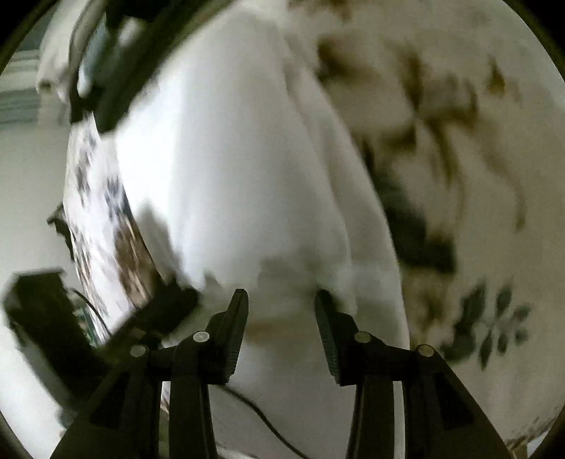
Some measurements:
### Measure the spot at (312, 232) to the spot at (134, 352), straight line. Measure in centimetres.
11.0

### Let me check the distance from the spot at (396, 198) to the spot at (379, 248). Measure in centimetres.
3.0

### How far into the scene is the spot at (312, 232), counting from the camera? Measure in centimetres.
12.5

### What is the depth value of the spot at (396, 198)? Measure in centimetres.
10.8

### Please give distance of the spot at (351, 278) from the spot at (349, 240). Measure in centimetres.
2.2

